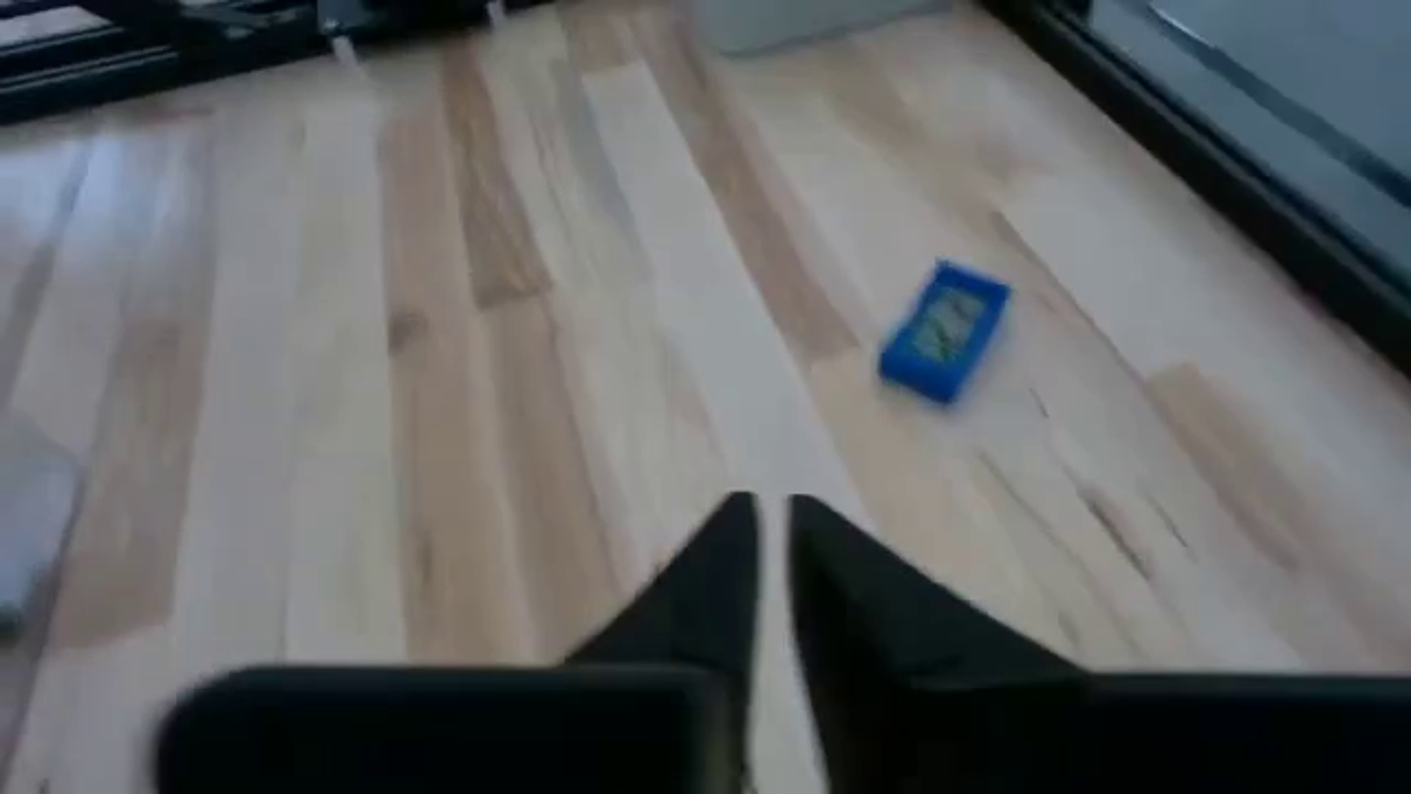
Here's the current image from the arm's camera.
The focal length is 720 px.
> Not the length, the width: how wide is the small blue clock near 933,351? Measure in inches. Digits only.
1.3
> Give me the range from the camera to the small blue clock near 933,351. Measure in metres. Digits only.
0.297
